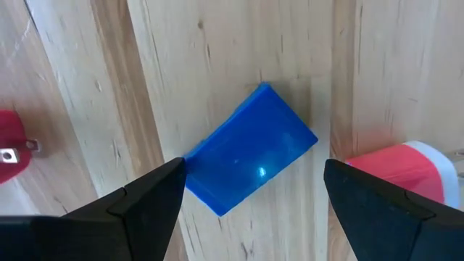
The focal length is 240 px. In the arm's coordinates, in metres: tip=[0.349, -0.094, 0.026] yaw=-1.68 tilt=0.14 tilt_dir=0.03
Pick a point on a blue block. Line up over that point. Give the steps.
Blue block: pixel (249, 148)
Spot straight below the gripper: (255, 173)
Error right in the image ≈ -0.003 m
Error up in the image ≈ 0.014 m
Image right, in the arm's axes = (cos(yaw), sin(yaw)) = (cos(-1.68), sin(-1.68)) = (-0.109, -0.994)
Image up, in the arm's axes = (-sin(yaw), cos(yaw)) = (0.994, -0.109)
Move = error right × image right + error up × image up = -0.003 × (-0.109, -0.994) + 0.014 × (0.994, -0.109) = (0.014, 0.001) m
Goal = tip + move = (0.349, -0.094) + (0.014, 0.001) = (0.363, -0.093) m
Distance to move = √(0.014² + 0.001²) = 0.014 m
Lined up before moving (within 0.02 m)? 0.014 < 0.02, so yes
